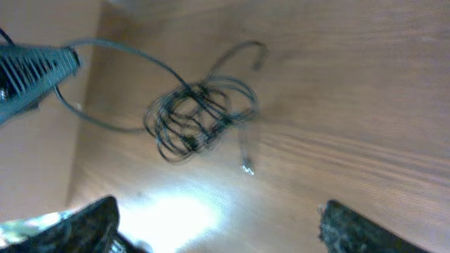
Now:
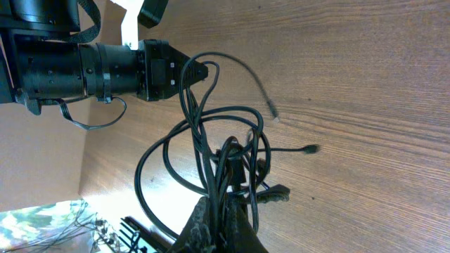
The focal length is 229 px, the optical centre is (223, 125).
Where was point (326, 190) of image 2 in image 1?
[305, 211]
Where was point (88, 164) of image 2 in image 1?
[77, 175]
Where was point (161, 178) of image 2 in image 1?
[149, 193]
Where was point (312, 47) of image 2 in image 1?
[293, 71]
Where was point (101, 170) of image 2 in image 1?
[89, 182]
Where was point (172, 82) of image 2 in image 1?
moved
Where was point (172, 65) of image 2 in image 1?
moved
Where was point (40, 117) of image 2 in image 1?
[30, 128]
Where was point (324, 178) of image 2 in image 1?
[303, 198]
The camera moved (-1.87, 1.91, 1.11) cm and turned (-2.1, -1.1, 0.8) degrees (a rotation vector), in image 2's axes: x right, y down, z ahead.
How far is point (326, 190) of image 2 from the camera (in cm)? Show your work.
In image 1: (305, 211)
Lens distortion: small
Without the rotation = (305, 211) rotated by (2.1, 1.1, -0.8) degrees = (310, 201)
Disparity in x = 310 - 326 = -16 px
Pixels from centre = 310 - 223 = 87 px
Depth = (focal length × move right - pixels from centre × move ahead) / disparity = (229 × (-1.87) - 87 × 1.11) / (-16) = (-428.23 - 96.57) / (-16) = -524.8 / (-16) = 32.8 cm
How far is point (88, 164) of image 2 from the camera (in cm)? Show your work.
In image 1: (77, 175)
Lens distortion: small
Without the rotation = (77, 175) rotated by (2.1, 1.1, -0.8) degrees = (85, 168)
Disparity in y = 168 - 164 = 4 px, too small to triangulate
Estimated depth ≈ 82.7 cm
